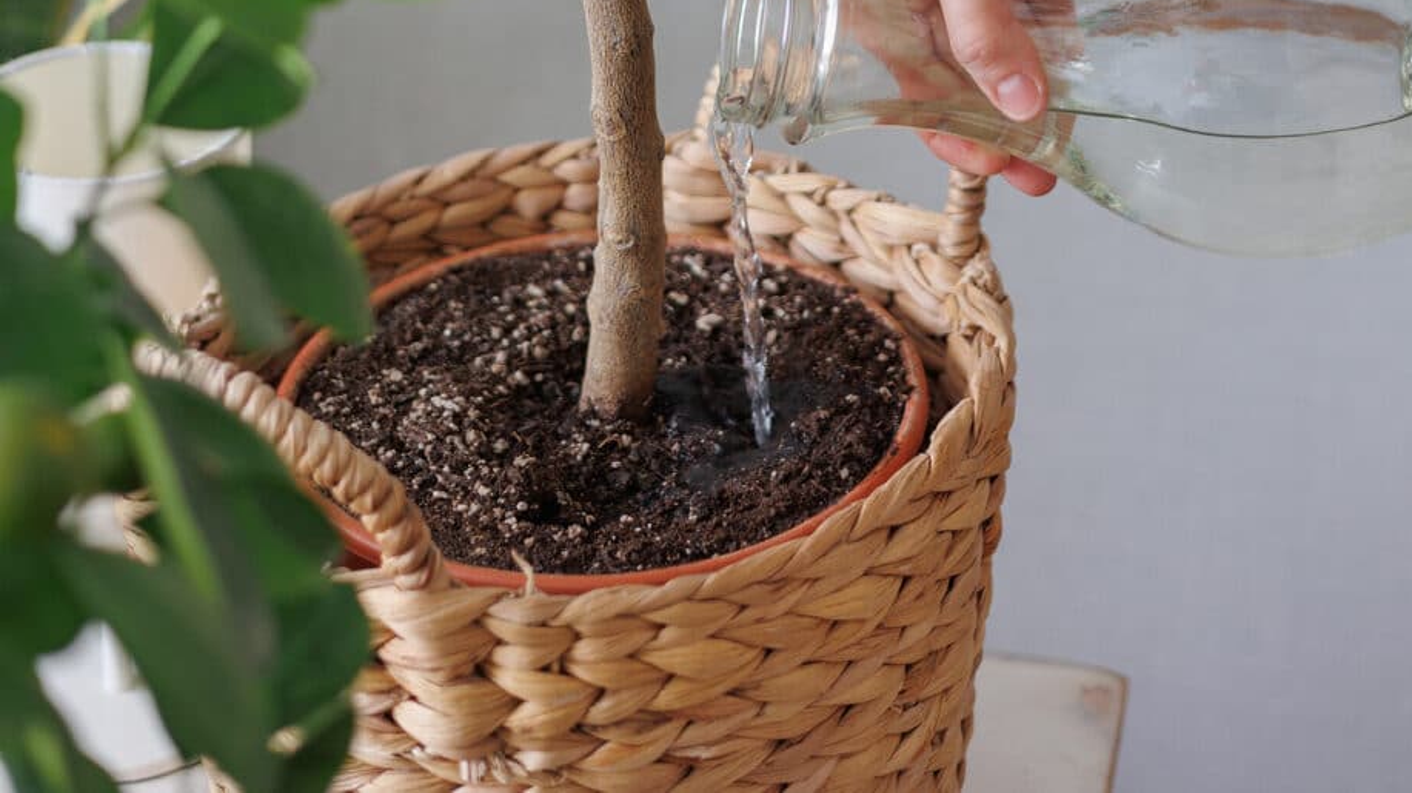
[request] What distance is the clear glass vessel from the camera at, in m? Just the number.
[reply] 0.700
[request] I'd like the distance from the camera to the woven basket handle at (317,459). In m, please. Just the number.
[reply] 0.587
